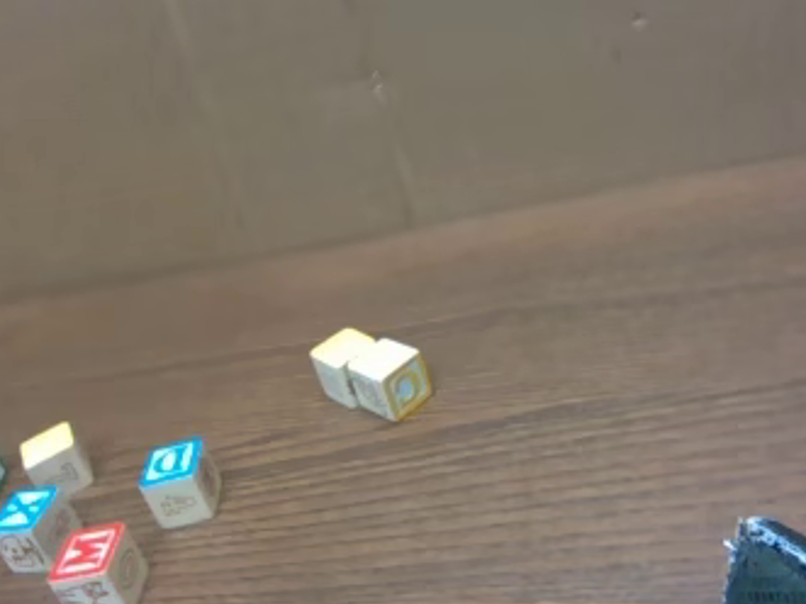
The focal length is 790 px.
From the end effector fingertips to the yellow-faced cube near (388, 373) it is 321 mm.
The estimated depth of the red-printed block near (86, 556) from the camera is 358 mm.
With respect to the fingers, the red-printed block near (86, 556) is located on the left.
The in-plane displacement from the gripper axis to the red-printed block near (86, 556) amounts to 117 mm to the left and 195 mm down.
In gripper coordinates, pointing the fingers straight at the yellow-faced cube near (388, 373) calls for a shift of 23 mm to the right and 149 mm down.
